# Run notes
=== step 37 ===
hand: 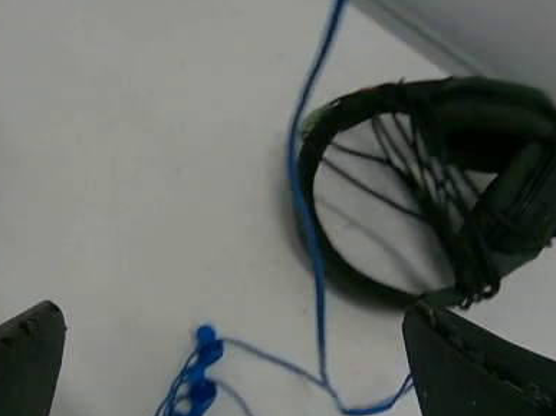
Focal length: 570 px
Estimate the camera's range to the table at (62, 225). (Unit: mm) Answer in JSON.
{"estimate_mm": 360}
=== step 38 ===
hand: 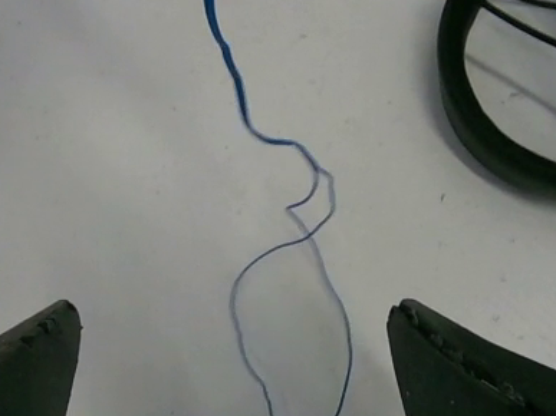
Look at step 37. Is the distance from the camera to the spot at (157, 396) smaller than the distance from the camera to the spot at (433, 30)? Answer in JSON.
{"estimate": true}
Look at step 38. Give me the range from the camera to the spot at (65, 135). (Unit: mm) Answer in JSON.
{"estimate_mm": 343}
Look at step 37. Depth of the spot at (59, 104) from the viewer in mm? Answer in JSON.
{"estimate_mm": 407}
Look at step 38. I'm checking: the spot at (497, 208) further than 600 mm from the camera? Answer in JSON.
{"estimate": false}
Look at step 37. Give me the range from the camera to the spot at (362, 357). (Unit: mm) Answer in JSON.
{"estimate_mm": 354}
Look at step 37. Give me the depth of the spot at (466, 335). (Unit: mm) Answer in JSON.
{"estimate_mm": 117}
